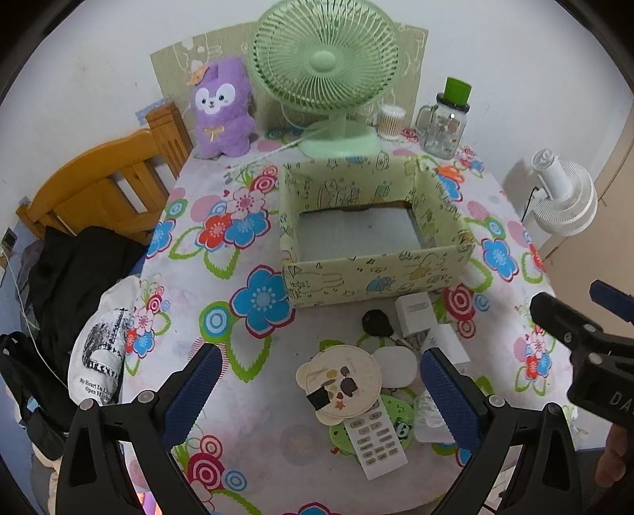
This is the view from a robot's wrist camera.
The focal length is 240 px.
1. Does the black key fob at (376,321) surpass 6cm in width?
no
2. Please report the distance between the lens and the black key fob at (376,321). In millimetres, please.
The depth is 279mm.
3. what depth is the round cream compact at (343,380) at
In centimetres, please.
It's 21.5cm away.
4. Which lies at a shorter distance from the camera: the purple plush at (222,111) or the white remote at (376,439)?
That would be the white remote.
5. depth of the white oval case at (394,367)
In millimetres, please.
Its depth is about 240mm.
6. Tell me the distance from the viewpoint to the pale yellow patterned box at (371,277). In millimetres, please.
Maybe 232mm.
